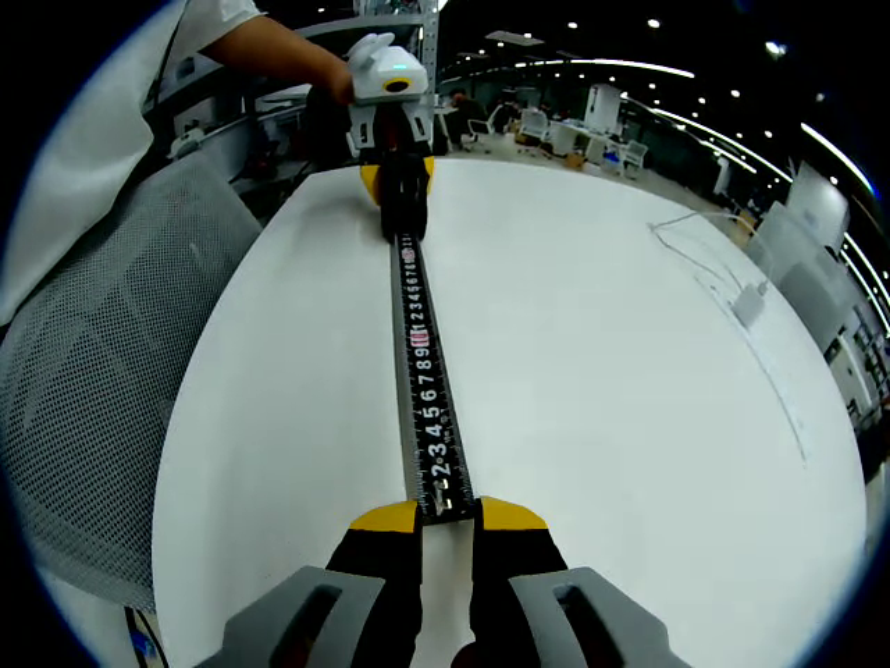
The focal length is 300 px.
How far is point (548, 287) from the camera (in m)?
0.23
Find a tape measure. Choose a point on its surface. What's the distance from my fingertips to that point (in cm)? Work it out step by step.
Where the fingertips would meet: at (456, 489), depth ≈ 12.5 cm
Tape measure: at (431, 434), depth ≈ 14.0 cm
Ahead = object depth - fingertip depth = 14.0 - 12.5 = 1.5 cm
Right of the fingertips ≈ -1.2 cm
Down from the fingertips ≈ -2.3 cm
Total distance = sqrt(ahead^2 + right^2 + down^2) = sqrt(1.5^2 + (-1.2)^2 + (-2.3)^2) = 3.0 cm
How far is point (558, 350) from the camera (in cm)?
18.8
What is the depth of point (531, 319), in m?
0.20
